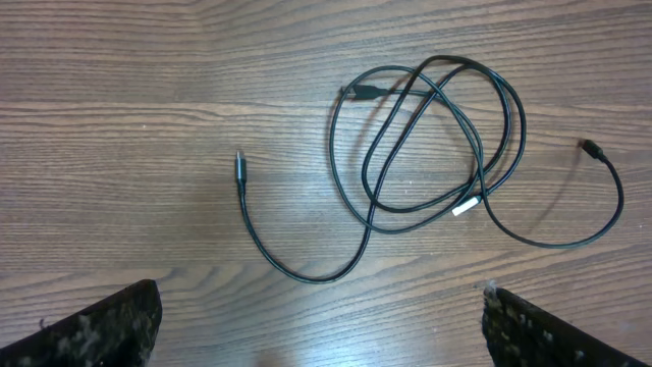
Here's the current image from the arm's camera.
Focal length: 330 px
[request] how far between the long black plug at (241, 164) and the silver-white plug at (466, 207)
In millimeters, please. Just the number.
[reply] 240
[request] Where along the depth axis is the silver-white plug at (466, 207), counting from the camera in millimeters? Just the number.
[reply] 357
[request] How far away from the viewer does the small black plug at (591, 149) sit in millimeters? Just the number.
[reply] 373
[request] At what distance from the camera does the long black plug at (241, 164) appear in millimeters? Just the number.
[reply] 330
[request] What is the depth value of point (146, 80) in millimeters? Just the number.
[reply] 320
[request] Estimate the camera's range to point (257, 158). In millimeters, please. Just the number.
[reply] 334
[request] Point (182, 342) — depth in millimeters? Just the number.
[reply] 328
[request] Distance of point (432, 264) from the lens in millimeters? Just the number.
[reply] 356
